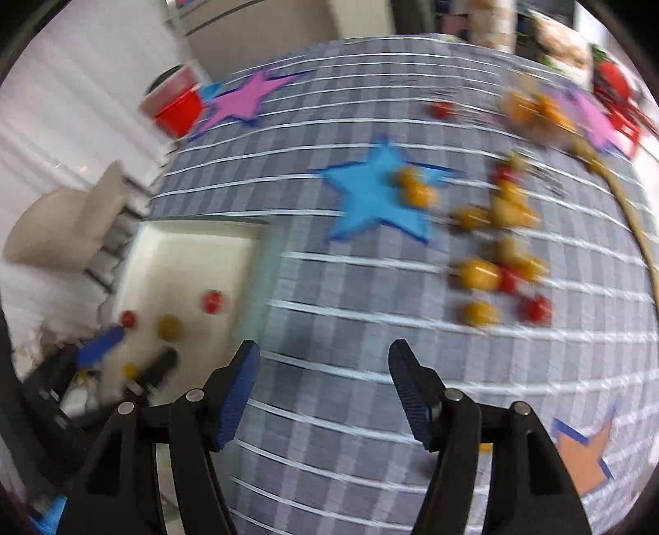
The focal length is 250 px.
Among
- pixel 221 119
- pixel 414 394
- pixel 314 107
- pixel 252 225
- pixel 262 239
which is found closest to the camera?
pixel 414 394

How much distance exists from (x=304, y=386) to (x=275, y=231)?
12.3cm

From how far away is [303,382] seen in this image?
0.18 m

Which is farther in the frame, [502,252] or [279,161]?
[279,161]

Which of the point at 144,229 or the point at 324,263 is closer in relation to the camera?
the point at 324,263

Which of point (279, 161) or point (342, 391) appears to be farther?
point (279, 161)

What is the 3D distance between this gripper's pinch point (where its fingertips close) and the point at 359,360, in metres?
0.06

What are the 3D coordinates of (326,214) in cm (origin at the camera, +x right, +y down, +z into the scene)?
(0.3, -5.9, 21.9)

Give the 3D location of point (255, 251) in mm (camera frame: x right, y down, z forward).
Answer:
(-63, -27, 226)

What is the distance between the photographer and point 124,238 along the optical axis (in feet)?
3.84

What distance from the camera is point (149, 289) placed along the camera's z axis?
255 mm

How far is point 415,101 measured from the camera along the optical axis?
0.770 ft

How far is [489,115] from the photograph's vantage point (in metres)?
0.20

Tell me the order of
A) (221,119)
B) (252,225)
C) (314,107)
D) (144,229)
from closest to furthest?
(252,225)
(144,229)
(314,107)
(221,119)

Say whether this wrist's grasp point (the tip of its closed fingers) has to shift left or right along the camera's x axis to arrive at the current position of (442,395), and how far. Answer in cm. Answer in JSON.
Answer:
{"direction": "right", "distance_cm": 3.8}

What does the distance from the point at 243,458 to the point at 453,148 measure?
1.150 feet

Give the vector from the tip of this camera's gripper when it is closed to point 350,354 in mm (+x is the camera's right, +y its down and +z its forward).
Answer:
(18, 18, 49)

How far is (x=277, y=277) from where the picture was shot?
21.1cm

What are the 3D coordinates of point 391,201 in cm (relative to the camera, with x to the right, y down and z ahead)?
(5.8, -6.8, 20.5)

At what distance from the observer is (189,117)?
1126 millimetres

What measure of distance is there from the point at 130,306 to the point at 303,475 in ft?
0.89

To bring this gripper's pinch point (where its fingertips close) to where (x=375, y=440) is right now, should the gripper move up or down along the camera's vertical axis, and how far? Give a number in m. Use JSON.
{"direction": "down", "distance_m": 0.079}

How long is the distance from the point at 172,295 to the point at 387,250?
22.4 cm

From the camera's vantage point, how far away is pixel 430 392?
75 mm

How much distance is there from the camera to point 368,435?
157 mm

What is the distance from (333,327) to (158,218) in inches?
9.29

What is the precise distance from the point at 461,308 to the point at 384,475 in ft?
0.45
